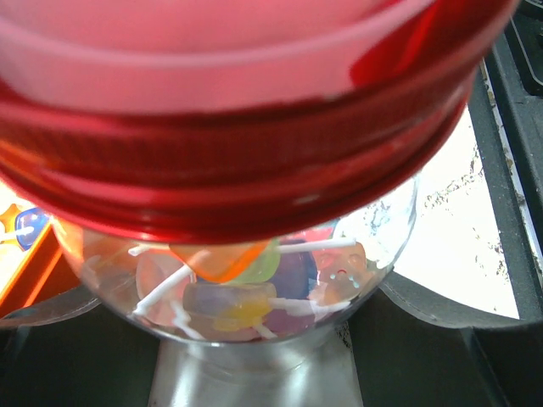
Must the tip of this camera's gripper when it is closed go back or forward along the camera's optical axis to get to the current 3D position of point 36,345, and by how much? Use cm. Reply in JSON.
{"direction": "back", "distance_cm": 9.2}

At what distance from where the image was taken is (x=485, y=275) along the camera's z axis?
14.9cm

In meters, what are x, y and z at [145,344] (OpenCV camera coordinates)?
(-0.041, 0.043, 0.104)

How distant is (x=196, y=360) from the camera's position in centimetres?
13.0

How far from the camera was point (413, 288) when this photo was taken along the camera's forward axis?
90 millimetres

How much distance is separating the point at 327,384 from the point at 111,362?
81 mm

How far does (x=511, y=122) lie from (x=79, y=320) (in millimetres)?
243

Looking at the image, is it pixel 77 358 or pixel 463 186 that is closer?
pixel 77 358

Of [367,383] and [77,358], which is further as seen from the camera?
[367,383]

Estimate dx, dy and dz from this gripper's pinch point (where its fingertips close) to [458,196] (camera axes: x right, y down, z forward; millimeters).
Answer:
(102, -25, 21)

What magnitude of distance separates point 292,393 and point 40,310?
92 millimetres

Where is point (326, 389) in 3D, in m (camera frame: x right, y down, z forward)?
(0.020, 0.070, 0.126)

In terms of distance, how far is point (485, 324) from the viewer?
56mm

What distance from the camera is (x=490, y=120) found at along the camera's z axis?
0.213 m

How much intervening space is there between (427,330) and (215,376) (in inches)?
3.67

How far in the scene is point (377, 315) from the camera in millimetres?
94

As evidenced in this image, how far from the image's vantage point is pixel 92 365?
0.244ft

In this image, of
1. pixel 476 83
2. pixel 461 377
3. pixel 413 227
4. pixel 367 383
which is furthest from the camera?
pixel 476 83

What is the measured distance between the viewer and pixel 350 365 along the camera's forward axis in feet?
0.429

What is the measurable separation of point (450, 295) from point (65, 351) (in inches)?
5.64

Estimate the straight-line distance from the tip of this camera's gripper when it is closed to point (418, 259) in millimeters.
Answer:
74

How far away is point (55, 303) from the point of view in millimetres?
80

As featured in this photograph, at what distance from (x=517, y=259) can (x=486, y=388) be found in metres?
0.143

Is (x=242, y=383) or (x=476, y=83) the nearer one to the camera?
(x=242, y=383)

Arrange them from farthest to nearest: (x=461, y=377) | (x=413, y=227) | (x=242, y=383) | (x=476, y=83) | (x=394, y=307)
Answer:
(x=476, y=83), (x=413, y=227), (x=242, y=383), (x=394, y=307), (x=461, y=377)

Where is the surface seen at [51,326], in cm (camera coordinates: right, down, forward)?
(-4.2, 2.2, 6.1)

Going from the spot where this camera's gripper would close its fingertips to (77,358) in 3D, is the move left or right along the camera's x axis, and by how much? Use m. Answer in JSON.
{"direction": "left", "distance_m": 0.035}
